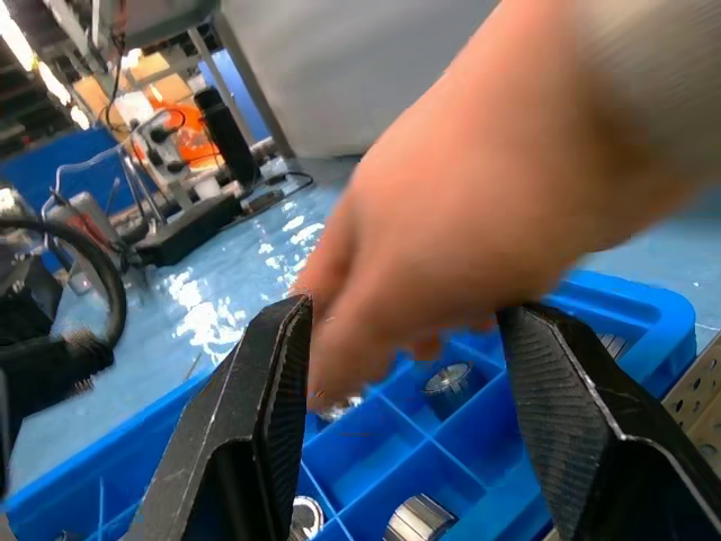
Taking depth into account, the spot at pixel (519, 191) and the spot at pixel (310, 493) are 8.4 inches apart.
The spot at pixel (519, 191) sits 2.8 inches from the camera.
Measured point to point, the spot at pixel (709, 371) and the spot at pixel (63, 289) are 46.0 inches apart.
From the lens, the spot at pixel (631, 59) is about 2.5 inches away.
The vector from the spot at pixel (662, 311) to the spot at pixel (519, 322) has a length of 5.9 inches.
In this image, the depth of the spot at pixel (709, 371) is roughly 7.6 inches.
